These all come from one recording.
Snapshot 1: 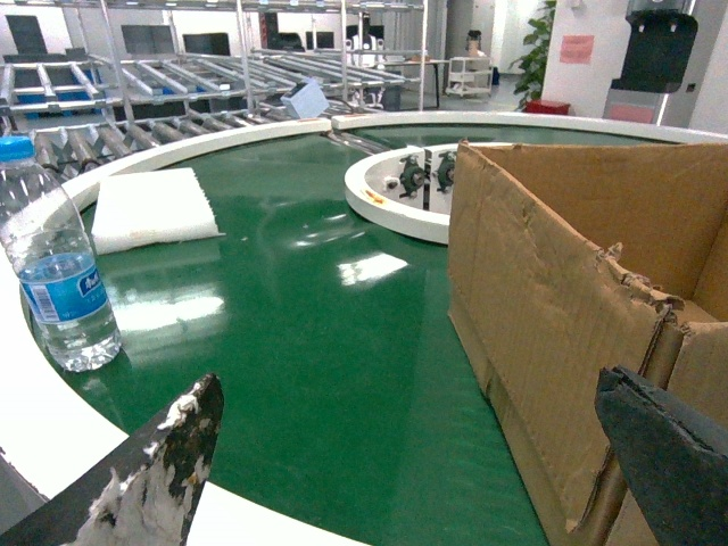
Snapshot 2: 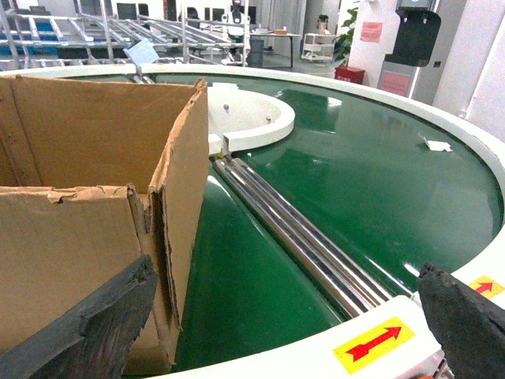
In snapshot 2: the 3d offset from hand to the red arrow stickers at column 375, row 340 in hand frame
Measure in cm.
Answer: Relative to the jaws and in their own frame, the red arrow stickers at column 375, row 340 is 9.7 centimetres right, 18.2 centimetres down and 10.4 centimetres forward.
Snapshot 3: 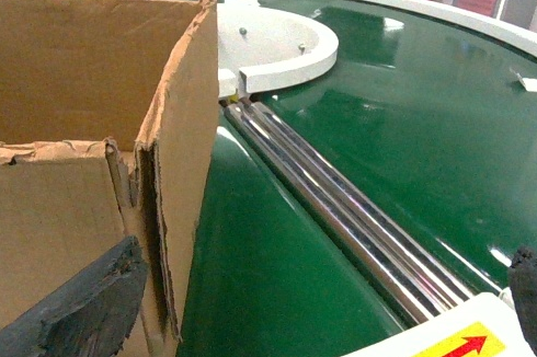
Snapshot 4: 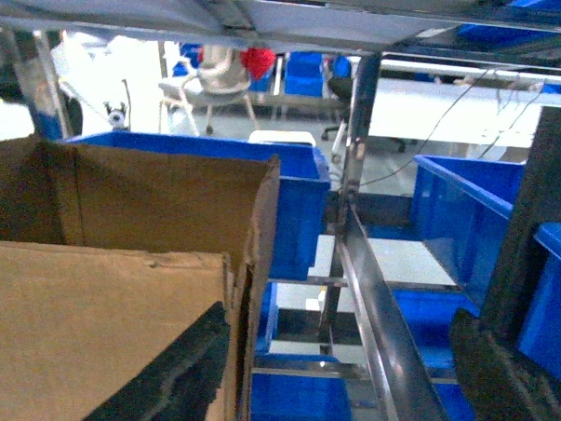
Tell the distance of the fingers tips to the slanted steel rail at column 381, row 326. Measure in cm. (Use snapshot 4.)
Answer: The slanted steel rail at column 381, row 326 is located 43.9 centimetres from the end effector's fingertips.
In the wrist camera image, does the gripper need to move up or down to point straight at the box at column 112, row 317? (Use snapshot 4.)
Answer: In the wrist camera frame, the gripper points at the box at column 112, row 317 by going down.
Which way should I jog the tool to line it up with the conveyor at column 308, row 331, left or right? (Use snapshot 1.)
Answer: Relative to my fingers, the conveyor at column 308, row 331 is on my left.
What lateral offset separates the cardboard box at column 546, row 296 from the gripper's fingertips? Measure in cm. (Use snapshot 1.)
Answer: Measured sideways from the fingers, the position of the cardboard box at column 546, row 296 is 9.2 centimetres right.
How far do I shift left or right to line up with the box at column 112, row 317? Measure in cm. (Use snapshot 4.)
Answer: Measured left/right from the fingertips, the box at column 112, row 317 sits 12.2 centimetres left.
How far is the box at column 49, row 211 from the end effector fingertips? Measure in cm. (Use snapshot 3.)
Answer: The box at column 49, row 211 is located 13.9 centimetres from the end effector's fingertips.
